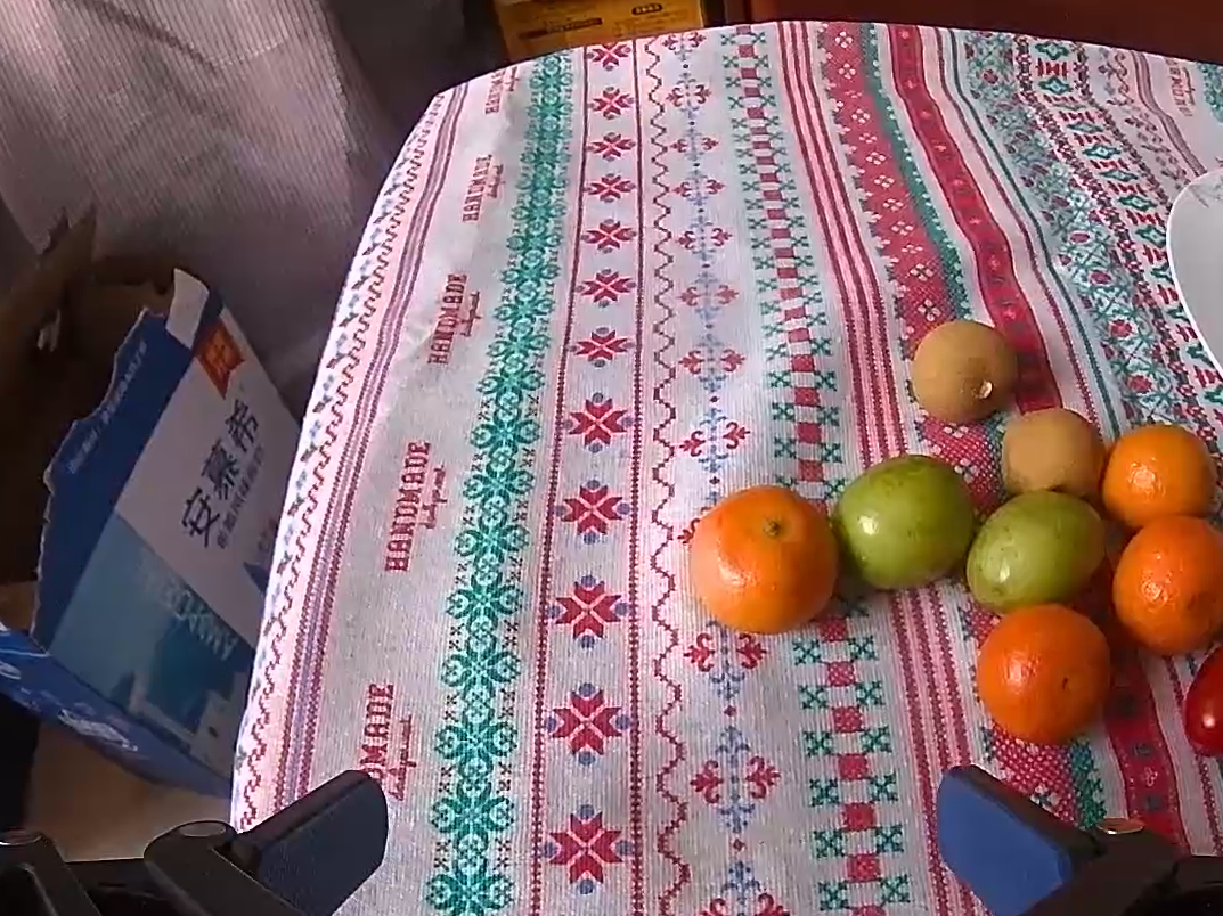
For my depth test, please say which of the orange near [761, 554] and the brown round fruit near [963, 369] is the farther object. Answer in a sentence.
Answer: Looking at the orange near [761, 554] and the brown round fruit near [963, 369], the one further back is the brown round fruit.
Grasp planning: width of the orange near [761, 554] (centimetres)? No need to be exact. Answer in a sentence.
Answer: Measured across, the orange near [761, 554] comes to 3 centimetres.
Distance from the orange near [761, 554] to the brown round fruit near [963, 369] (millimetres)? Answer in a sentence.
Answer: The segment joining the brown round fruit near [963, 369] and the orange near [761, 554] has a length of 81 millimetres.
